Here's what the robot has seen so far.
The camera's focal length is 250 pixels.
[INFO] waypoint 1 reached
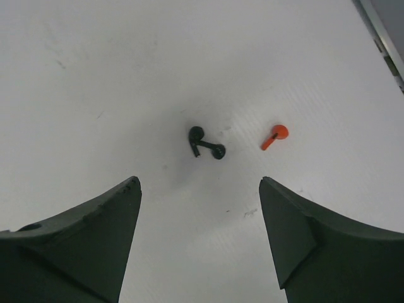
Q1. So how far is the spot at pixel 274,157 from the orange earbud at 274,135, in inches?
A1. 1.0 inches

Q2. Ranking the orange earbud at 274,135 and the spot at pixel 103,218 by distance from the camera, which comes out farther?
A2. The orange earbud at 274,135

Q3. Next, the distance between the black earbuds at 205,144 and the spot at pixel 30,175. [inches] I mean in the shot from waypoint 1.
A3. 8.0 inches

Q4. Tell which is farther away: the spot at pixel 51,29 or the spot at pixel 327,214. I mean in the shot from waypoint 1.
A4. The spot at pixel 51,29

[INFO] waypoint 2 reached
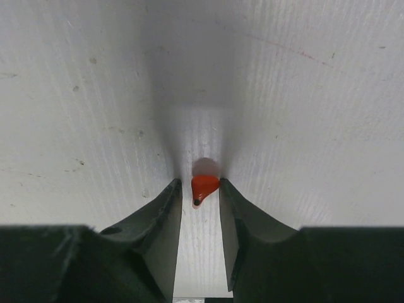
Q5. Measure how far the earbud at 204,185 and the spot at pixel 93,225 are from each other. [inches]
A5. 3.9 inches

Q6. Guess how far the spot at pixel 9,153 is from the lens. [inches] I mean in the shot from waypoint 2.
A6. 5.4 inches

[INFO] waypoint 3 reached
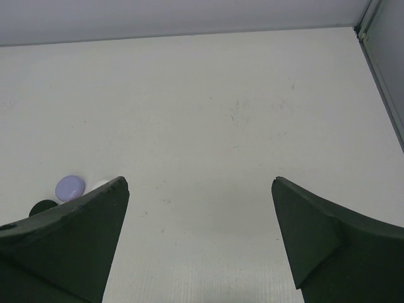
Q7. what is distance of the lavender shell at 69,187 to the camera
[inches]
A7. 16.9 inches

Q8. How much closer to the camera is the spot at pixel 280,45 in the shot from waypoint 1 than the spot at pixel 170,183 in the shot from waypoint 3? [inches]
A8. 6.9 inches

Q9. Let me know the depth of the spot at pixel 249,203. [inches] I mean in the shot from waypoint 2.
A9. 4.0 inches

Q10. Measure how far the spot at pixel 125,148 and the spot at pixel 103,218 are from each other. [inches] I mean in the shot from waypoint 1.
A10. 7.4 inches

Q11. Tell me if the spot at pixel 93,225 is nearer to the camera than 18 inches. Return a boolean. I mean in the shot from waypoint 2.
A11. True

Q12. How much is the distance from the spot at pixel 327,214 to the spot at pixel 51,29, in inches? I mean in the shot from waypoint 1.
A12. 12.3 inches

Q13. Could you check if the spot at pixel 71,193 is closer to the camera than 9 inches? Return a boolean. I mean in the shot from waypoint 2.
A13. True

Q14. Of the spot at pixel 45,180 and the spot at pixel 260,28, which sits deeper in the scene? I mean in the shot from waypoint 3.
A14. The spot at pixel 260,28

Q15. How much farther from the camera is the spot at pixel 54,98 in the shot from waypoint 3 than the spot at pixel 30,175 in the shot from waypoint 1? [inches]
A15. 12.0 inches

